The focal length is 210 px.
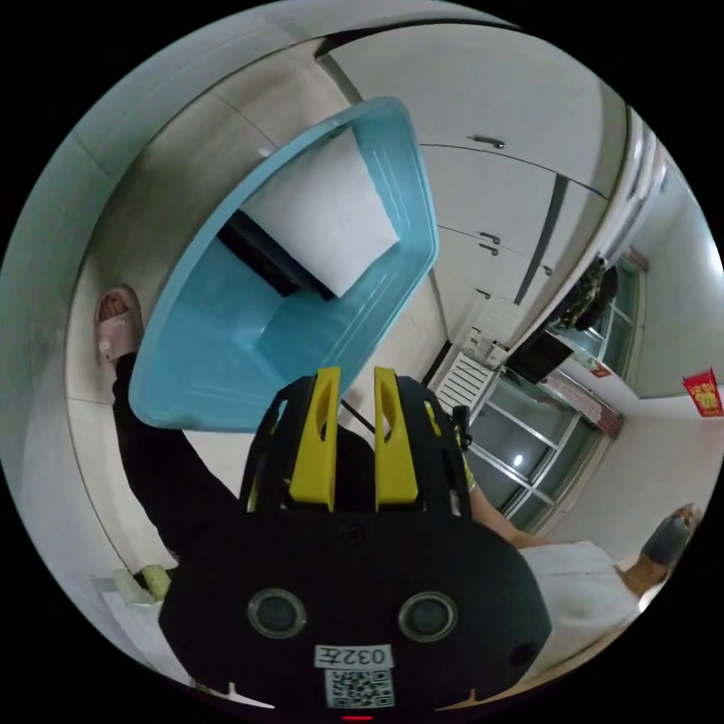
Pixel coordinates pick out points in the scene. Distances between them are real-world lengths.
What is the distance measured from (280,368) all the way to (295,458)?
0.42 meters

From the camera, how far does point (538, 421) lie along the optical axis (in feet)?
6.37

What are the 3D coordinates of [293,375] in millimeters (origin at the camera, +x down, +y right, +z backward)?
(14, -150, -443)

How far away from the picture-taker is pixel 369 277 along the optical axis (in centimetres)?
43.4

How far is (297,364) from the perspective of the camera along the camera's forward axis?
44.7cm

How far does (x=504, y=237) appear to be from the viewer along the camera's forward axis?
0.48 m

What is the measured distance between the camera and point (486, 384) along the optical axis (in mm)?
1997

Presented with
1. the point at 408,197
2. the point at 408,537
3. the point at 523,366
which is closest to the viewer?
the point at 408,537

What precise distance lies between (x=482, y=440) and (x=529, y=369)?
1.01m

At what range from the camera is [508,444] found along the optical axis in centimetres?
205.5

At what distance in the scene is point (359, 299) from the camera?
1.409ft

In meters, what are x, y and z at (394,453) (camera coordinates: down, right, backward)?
(0.031, 0.012, -0.074)

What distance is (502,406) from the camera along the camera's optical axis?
2.16m

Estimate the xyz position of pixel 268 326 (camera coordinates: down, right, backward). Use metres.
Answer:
(-0.108, -0.235, -0.493)

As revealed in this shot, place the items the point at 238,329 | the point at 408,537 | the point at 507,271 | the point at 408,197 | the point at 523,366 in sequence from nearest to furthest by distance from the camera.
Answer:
the point at 408,537
the point at 408,197
the point at 238,329
the point at 507,271
the point at 523,366

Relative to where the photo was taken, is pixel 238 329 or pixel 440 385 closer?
pixel 238 329

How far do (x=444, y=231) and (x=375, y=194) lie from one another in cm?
48.7

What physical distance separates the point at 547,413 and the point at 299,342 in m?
2.79

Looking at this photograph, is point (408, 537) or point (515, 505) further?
point (515, 505)

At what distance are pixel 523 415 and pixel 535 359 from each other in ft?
2.83

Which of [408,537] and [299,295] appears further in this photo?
[299,295]

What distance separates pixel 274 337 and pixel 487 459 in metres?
2.61

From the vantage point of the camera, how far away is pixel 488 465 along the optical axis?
6.939ft
